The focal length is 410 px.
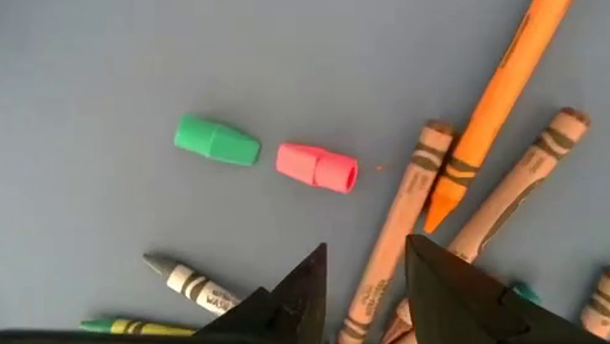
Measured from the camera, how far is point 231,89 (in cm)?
12.7

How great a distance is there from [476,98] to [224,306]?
4.11 inches

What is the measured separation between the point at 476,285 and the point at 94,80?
126 mm

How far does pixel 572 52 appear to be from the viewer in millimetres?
111

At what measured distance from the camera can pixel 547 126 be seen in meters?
0.112

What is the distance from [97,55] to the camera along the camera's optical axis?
0.131 metres

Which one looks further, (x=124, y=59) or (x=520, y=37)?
(x=124, y=59)

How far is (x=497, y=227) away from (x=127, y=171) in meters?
0.120

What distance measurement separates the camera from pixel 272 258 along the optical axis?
0.139 meters

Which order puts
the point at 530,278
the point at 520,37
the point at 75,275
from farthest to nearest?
the point at 75,275
the point at 530,278
the point at 520,37

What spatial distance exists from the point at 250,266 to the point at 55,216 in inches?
2.85

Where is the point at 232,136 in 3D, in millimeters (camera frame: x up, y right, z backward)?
(11, -22, -125)

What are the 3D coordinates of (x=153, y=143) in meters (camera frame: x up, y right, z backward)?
(0.009, -0.049, -0.135)

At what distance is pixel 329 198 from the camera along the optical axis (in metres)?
0.131

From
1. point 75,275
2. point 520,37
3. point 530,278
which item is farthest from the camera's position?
point 75,275

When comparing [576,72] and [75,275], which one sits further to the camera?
[75,275]

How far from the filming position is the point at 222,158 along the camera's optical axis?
0.125 metres

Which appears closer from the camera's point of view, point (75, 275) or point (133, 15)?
point (133, 15)

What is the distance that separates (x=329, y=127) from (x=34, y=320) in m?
0.139

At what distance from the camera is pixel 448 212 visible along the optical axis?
0.120m

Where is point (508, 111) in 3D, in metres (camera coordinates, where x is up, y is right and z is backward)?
(0.017, 0.057, -0.111)

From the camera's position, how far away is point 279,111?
0.127 metres

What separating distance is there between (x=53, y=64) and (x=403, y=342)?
5.69 inches
